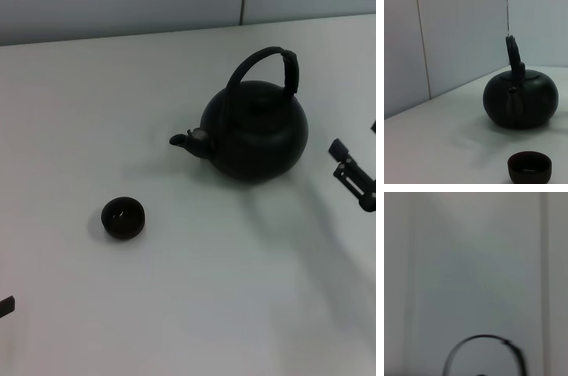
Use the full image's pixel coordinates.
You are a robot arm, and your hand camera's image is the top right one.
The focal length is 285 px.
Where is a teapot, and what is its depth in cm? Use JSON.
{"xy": [521, 99], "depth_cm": 45.2}
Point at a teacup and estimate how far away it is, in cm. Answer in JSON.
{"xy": [529, 168], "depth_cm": 35.6}
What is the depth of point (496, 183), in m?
0.350
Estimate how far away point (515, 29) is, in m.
0.988
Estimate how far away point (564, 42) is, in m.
0.916
